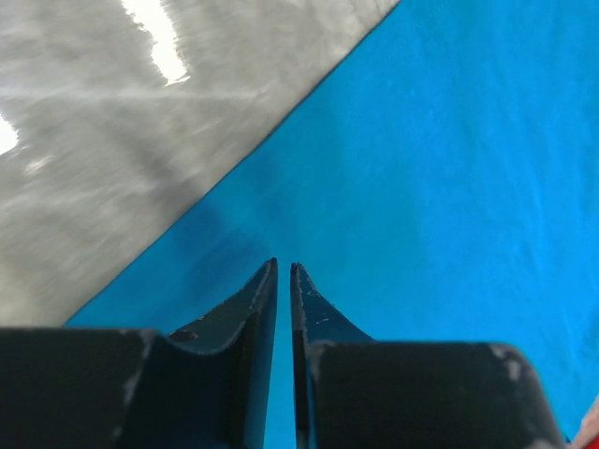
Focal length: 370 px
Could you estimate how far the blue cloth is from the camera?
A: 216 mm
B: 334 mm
A
